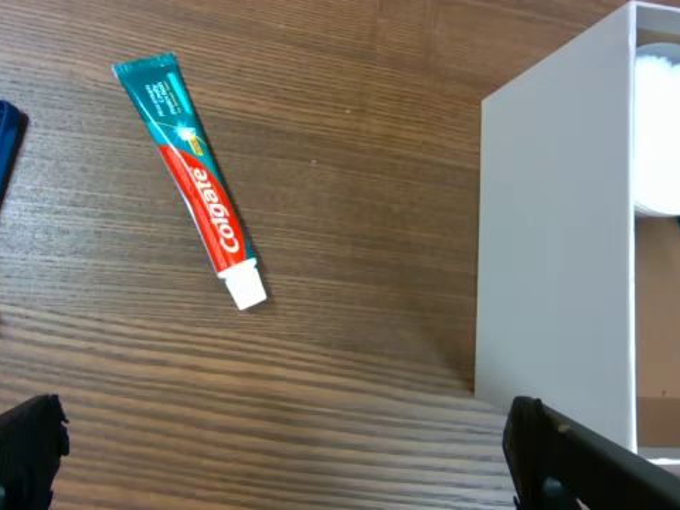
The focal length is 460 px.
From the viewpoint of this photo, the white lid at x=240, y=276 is 23.5 centimeters away.
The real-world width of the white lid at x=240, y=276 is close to 1.7 centimeters.
